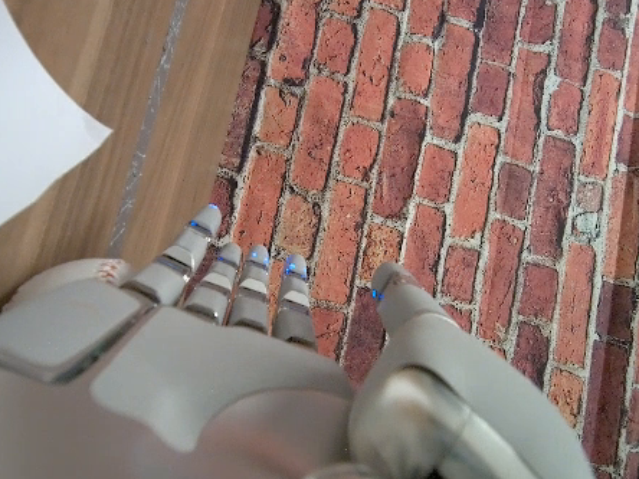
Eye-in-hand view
- Given the point at (383, 5) and the point at (166, 135), return the one farther from the camera.
- Of the pair the point at (383, 5) and the point at (166, 135), the one farther out is the point at (383, 5).
- I want to know how far the point at (595, 56) is from the camera. [inches] Roughly is fine.
- The camera is separated from the point at (595, 56) by 25 in.
- Looking at this photo, what's the depth of the point at (616, 48)? [inches] Roughly is fine.
- Relative to the camera, the point at (616, 48) sits at a depth of 25 in.
